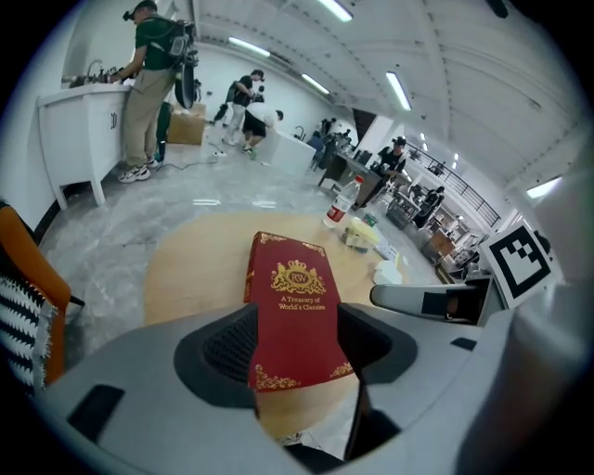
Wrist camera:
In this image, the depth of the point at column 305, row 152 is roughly 242 cm.
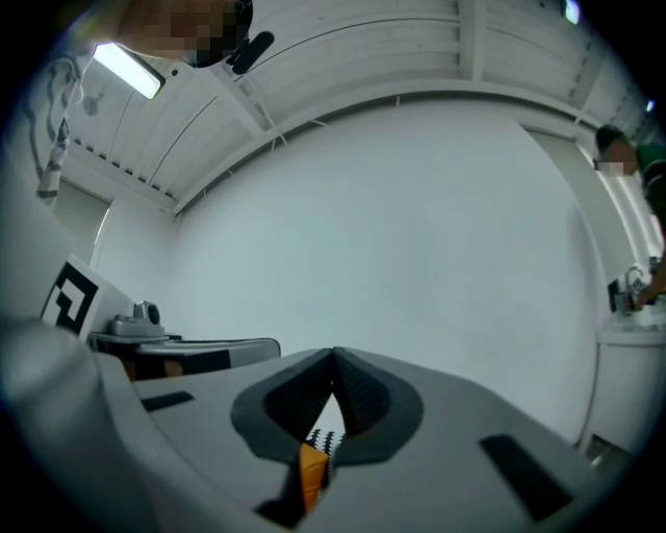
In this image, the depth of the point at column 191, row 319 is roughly 104 cm.
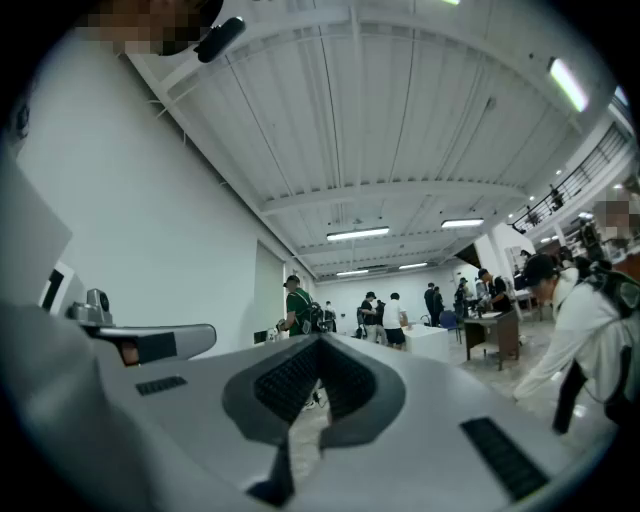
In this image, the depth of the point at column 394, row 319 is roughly 286 cm.
